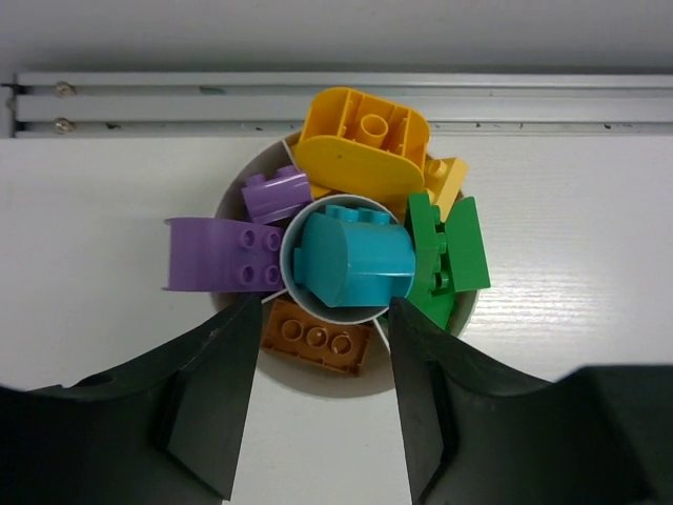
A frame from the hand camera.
Jaw opening for the large yellow lego near (363, 142)?
A. 0.028 m B. 0.060 m
-> B.
What's the distance to the large yellow lego near (363, 142) from the camera position?
A. 0.503 m B. 0.306 m C. 0.113 m D. 0.186 m
-> D.
